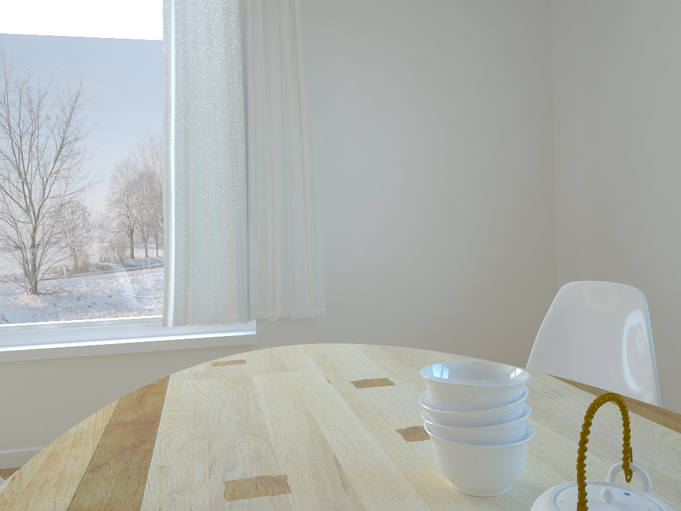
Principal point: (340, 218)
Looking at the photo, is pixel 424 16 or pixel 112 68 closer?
pixel 112 68

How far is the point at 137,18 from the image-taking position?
2.93 m

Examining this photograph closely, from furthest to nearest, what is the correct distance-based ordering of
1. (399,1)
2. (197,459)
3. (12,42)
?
1. (399,1)
2. (12,42)
3. (197,459)

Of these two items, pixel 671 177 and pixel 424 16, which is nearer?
pixel 671 177

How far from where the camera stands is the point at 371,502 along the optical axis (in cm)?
78

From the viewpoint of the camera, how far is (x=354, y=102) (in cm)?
308

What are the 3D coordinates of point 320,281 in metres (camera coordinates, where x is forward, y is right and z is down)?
(2.95, -0.10, 0.32)

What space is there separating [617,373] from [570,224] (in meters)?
1.68

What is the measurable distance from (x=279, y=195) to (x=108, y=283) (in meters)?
0.94

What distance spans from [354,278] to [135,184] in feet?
3.94

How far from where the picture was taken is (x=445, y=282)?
3.19 metres

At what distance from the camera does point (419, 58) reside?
3.16 metres

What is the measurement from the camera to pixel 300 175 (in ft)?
9.67

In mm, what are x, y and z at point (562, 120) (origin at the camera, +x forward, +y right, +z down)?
(3248, 1228, -538)

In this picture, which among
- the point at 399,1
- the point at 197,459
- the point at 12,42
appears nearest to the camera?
the point at 197,459

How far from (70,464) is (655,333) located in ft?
8.16

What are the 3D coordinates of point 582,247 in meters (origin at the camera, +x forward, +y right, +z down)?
(3.11, 1.28, 0.16)

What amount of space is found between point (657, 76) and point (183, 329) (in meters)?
2.49

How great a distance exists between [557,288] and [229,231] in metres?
1.87

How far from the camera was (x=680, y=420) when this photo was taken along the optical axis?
3.48ft

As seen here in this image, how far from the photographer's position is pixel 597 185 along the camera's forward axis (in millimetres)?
2976

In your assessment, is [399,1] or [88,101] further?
[399,1]

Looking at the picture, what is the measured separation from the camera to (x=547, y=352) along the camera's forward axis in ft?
5.92
